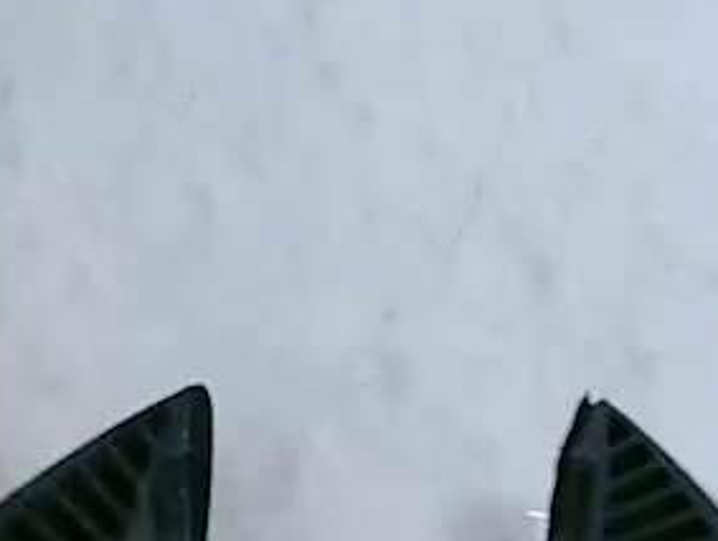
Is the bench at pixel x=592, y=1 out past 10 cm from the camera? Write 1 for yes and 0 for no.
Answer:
1
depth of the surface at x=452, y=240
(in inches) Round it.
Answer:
9 in
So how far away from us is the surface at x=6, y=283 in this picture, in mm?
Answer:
216 mm
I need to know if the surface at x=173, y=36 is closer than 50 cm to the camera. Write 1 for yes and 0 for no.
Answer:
1
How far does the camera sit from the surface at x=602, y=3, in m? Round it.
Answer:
0.26 m
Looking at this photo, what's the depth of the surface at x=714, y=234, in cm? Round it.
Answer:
23 cm
